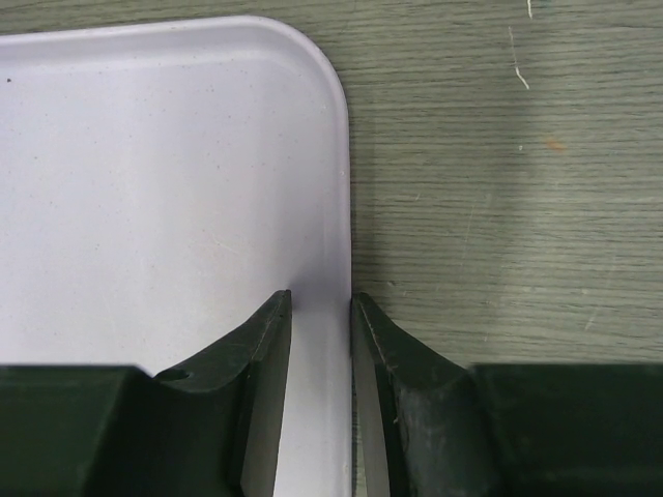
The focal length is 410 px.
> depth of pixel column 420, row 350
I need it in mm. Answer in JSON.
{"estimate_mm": 90}
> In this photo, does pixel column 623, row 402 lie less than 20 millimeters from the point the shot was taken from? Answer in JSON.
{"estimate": false}
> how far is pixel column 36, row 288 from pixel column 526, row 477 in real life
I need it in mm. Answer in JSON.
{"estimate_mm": 194}
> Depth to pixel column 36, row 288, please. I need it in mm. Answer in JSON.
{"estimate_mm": 168}
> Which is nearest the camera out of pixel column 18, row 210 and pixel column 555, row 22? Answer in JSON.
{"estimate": "pixel column 555, row 22"}
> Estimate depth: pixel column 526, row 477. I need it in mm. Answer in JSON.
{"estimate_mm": 29}
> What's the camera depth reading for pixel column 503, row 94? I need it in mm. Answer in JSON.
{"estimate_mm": 132}
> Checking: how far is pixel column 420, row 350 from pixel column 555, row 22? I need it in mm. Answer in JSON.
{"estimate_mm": 113}
